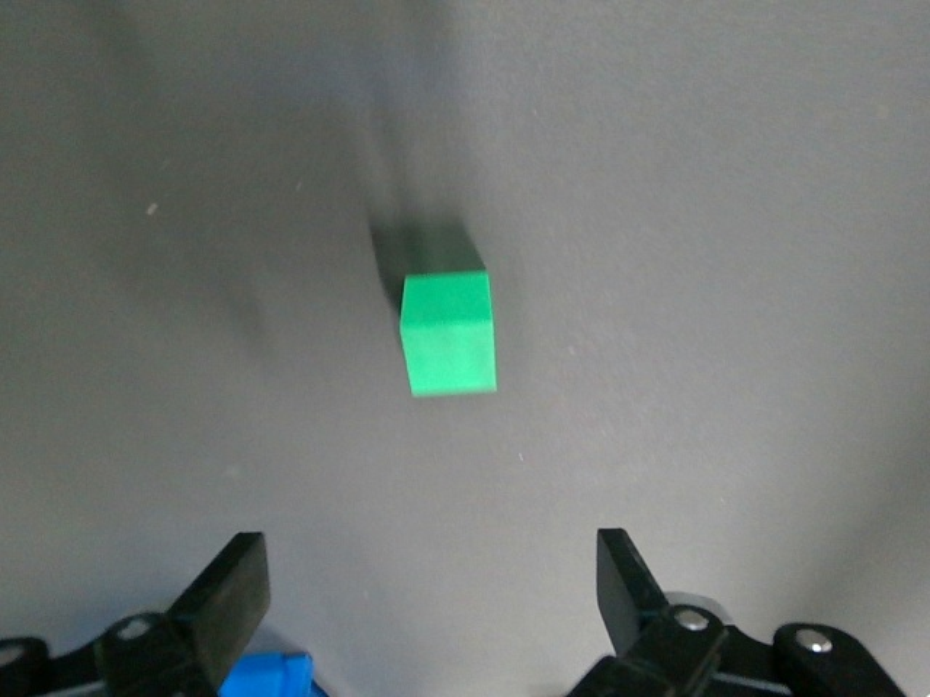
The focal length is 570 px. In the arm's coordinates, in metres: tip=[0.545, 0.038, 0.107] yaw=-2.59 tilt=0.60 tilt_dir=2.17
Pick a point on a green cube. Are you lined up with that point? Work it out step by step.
Green cube: at (448, 334)
Where the gripper would land if lowered straight down: (435, 378)
Gap right in the image ≈ 0.006 m
Gap up in the image ≈ 0.022 m
Image right, in the arm's axes = (cos(yaw), sin(yaw)) = (cos(-2.59), sin(-2.59)) = (-0.852, -0.524)
Image up, in the arm's axes = (-sin(yaw), cos(yaw)) = (0.524, -0.852)
Move = gap right × image right + gap up × image up = 0.006 × (-0.852, -0.524) + 0.022 × (0.524, -0.852) = (0.006, -0.022) m
Target = tip + move = (0.545, 0.038) + (0.006, -0.022) = (0.551, 0.016) m
Distance to move = √(0.006² + (-0.022)²) = 0.023 m
Lined up (within 0.02 m)? 0.023 ≥ 0.02, so no
